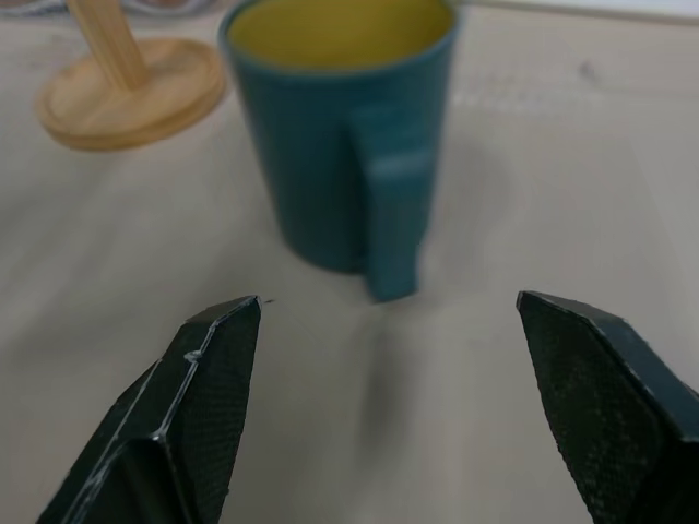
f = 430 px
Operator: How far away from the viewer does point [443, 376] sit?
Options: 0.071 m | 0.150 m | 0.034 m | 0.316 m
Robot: 0.150 m
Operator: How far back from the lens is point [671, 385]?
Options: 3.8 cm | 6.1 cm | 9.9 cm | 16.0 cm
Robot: 6.1 cm
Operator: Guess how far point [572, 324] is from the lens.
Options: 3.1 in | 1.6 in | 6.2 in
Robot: 3.1 in
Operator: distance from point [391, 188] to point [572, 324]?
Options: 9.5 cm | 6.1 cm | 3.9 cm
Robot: 6.1 cm
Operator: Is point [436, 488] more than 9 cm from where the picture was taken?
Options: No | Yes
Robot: Yes
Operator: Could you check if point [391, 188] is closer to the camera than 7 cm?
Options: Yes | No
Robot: No
